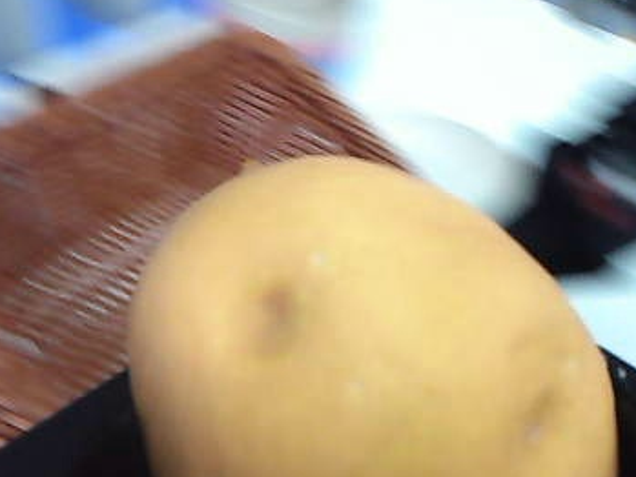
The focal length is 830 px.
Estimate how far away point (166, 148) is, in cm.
40.0
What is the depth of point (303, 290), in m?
0.089
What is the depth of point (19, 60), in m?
0.801
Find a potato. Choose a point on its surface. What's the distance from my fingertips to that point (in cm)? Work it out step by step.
Where the fingertips would meet: at (377, 375), depth ≈ 13.3 cm
Potato: at (374, 410), depth ≈ 8.3 cm
Ahead = object depth − fingertip depth = 8.3 − 13.3 = -5.0 cm
Right of the fingertips ≈ 0.0 cm
Down from the fingertips ≈ -0.6 cm
Total distance = √(ahead² + right² + down²) = √((-5.0)² + 0.0² + (-0.6)²) = 5.0 cm
